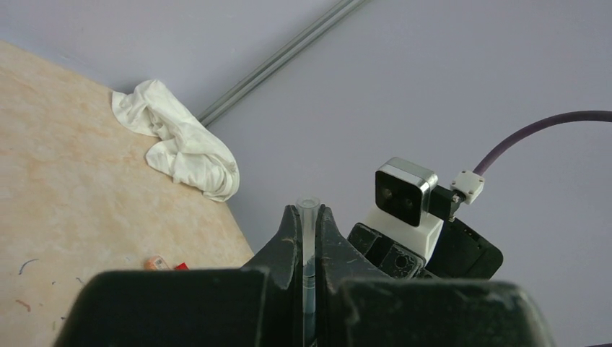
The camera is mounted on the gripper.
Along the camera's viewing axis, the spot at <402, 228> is 24.3 cm out.
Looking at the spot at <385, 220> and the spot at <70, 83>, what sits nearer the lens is the spot at <385, 220>.
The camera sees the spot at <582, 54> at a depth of 60.2 cm.
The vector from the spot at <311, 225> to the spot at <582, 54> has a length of 75.9 cm.
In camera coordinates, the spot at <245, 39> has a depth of 70.9 cm.
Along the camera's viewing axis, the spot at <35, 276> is 28.3 cm out.
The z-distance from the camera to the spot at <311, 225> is 11.9 cm.
